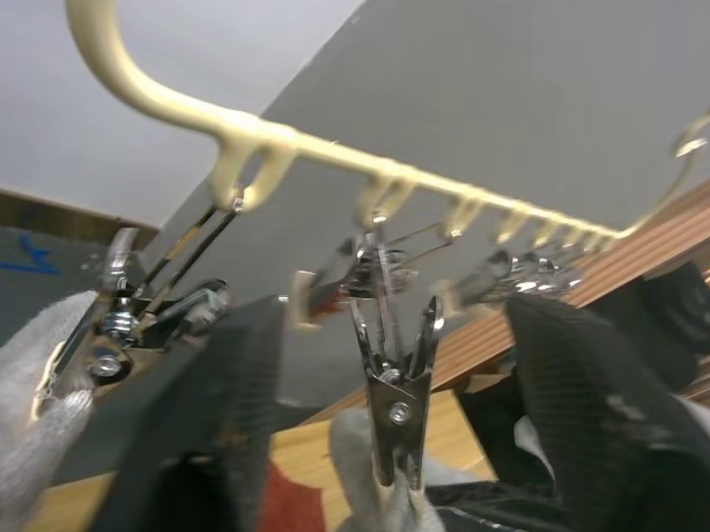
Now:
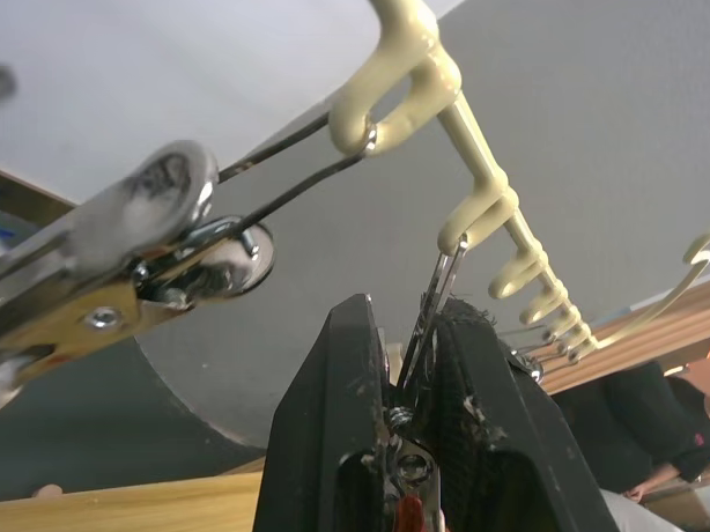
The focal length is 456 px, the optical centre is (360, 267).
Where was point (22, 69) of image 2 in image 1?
[19, 95]
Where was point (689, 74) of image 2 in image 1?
out of view
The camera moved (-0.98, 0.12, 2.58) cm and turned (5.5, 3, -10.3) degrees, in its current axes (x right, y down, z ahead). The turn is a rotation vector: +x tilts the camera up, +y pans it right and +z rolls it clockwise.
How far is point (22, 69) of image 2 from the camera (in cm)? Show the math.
In image 1: (19, 95)
Lens distortion: small
Corrected for the turn = (19, 95) rotated by (-5.5, -3, 10.3) degrees = (27, 78)
Disparity in y = 78 - 69 = 9 px, too small to triangulate
Estimated depth ≈ 75.0 cm
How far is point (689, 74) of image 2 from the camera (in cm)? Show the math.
In image 1: out of view, so can't triangulate
Estimated depth ≈ 64.5 cm
